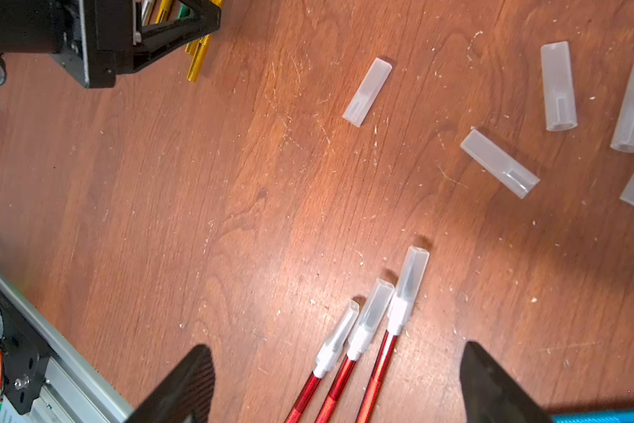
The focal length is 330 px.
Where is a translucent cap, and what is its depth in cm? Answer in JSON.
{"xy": [329, 354], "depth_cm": 20.8}
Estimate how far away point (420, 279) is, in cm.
18.7
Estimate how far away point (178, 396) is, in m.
0.067
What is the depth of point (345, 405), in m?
0.208
